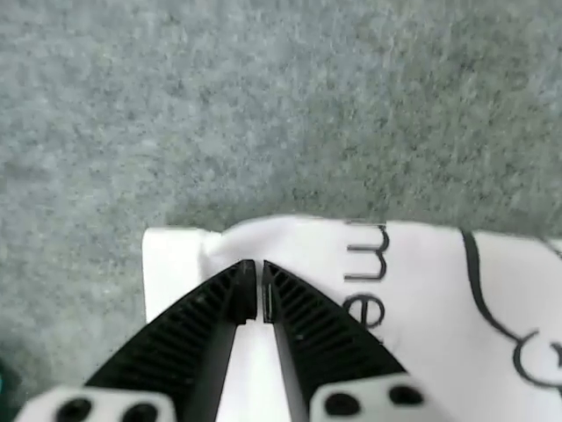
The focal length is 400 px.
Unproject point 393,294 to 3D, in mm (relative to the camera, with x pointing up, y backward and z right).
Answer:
(-27, -124, 38)

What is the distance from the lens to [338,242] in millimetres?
123

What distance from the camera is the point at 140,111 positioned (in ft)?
0.405

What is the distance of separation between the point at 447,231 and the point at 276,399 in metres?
0.077

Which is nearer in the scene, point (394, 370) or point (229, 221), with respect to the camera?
point (394, 370)

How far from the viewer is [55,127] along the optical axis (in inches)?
4.89

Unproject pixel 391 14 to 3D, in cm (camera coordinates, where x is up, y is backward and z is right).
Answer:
(5.8, -12.0, 3.6)

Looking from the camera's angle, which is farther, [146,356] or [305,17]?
[305,17]

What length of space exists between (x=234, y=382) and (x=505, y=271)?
92 mm

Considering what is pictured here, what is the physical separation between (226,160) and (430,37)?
0.072 meters

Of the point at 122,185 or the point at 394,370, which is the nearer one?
the point at 394,370

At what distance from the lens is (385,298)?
12.5cm

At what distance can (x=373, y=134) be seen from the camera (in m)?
0.124

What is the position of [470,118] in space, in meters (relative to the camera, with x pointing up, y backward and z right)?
(0.027, -0.124, 0.062)

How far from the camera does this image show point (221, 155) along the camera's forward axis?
0.411 feet

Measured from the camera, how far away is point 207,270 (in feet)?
0.408

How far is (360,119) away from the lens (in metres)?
0.124

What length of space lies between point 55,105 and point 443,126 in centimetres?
12.0

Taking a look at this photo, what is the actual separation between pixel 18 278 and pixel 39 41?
2.94 inches

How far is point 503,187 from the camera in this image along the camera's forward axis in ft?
0.414
